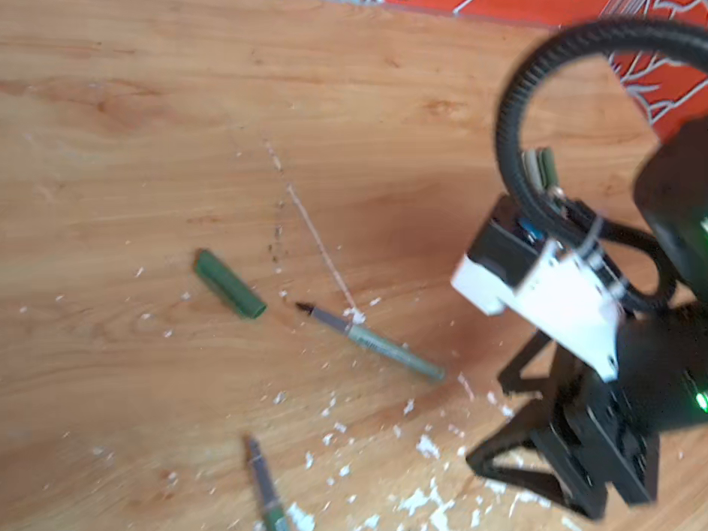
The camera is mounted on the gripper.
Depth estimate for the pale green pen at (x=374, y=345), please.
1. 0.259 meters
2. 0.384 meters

2.

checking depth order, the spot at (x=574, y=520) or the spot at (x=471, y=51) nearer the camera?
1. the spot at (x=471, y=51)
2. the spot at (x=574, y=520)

2.

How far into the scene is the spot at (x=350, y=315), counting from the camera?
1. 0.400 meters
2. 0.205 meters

1.

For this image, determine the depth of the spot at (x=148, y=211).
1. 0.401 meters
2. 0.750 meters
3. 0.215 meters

1.

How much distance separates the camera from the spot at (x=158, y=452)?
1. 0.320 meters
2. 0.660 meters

1.

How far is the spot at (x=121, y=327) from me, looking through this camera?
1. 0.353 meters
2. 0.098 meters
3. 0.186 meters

1.

